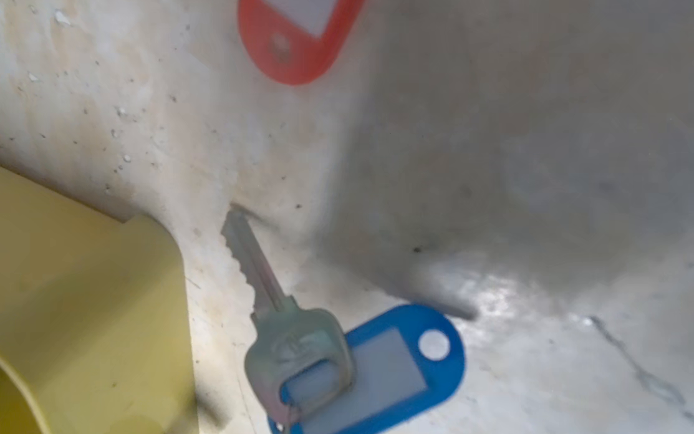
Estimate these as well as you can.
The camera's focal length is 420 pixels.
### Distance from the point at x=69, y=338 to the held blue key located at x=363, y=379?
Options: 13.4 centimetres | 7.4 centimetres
7.4 centimetres

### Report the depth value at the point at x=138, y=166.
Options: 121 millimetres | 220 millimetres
121 millimetres

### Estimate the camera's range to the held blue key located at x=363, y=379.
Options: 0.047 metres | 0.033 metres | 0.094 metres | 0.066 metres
0.094 metres

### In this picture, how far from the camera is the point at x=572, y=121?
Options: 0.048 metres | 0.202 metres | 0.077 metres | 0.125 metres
0.077 metres

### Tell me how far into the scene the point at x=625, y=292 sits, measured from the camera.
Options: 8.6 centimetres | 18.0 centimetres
8.6 centimetres

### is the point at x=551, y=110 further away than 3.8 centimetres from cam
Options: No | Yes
Yes

